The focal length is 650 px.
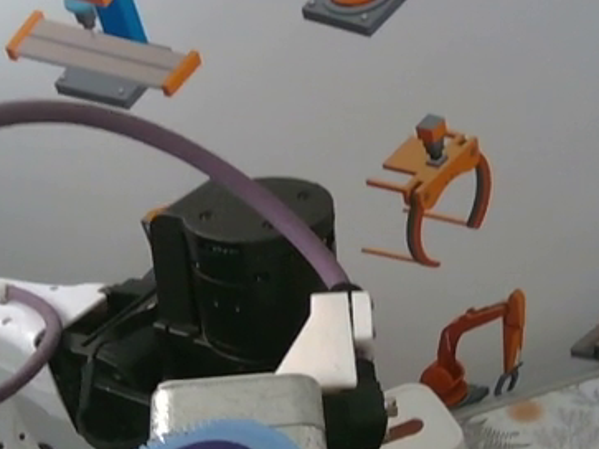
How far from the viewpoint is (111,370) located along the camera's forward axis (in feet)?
0.916

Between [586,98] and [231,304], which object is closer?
[231,304]

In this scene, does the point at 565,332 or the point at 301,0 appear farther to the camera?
the point at 565,332

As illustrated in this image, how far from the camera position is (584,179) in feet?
2.592

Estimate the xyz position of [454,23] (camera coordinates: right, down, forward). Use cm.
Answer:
(16.4, -21.1, 70.6)

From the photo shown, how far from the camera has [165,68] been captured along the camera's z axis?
67.9 centimetres

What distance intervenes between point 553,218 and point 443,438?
31.7 centimetres

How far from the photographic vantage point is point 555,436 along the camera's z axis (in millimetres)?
728

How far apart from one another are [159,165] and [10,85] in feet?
0.548

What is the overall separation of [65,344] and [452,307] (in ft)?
2.003

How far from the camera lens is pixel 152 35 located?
666 mm

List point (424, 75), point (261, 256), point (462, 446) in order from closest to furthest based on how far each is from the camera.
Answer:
point (261, 256) < point (462, 446) < point (424, 75)

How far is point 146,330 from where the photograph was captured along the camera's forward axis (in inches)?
11.90

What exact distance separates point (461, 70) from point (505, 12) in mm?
73

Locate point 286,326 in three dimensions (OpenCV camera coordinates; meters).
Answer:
(-0.005, 0.037, 0.235)

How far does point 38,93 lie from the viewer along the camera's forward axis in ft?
2.191

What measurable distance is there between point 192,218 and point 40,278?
56.0 cm

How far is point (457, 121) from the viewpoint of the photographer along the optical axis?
74.4cm

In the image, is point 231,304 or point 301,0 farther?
point 301,0

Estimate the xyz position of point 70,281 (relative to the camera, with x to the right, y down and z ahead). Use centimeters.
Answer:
(-26.5, 6.6, 74.3)

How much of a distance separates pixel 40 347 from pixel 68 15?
0.444 metres

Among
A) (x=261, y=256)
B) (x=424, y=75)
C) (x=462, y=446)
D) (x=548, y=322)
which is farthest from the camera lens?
(x=548, y=322)

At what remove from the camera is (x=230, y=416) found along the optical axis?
14.7cm
